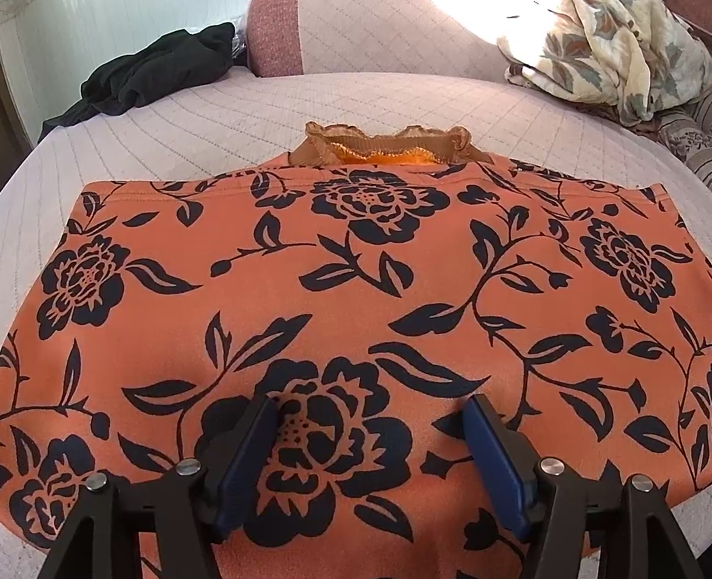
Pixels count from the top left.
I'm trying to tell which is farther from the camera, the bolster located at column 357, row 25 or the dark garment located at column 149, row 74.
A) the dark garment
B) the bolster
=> B)
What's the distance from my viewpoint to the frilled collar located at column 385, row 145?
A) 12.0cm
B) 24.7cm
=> B)
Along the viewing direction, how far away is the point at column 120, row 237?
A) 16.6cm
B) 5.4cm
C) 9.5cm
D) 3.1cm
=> A)
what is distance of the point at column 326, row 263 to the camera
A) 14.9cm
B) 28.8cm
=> A)
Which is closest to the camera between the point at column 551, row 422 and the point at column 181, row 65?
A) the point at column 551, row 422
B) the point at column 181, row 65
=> A)
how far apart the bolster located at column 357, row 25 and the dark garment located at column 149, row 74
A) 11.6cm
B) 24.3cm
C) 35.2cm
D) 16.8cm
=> C)
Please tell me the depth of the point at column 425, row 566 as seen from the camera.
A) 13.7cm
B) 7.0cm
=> B)
